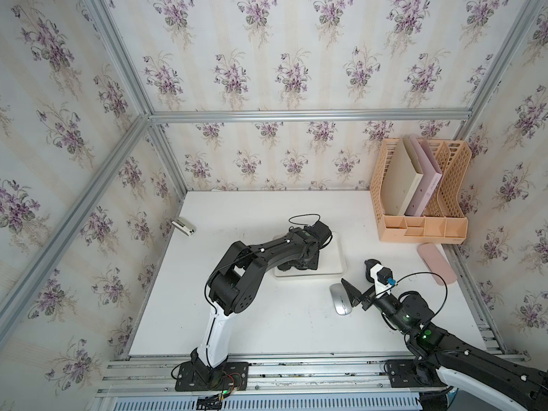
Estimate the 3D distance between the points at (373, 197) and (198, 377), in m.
0.946
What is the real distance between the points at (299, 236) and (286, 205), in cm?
57.9
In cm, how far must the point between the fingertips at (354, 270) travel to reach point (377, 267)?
11.4
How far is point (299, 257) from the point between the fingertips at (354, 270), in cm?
18.1
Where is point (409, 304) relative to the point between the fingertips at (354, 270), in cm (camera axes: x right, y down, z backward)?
9.5, 4.5, 16.1
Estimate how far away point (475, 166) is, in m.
0.997
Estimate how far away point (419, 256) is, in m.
1.006
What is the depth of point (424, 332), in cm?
64.0
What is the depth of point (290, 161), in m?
1.160
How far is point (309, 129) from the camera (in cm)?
104.8
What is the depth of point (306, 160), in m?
1.158
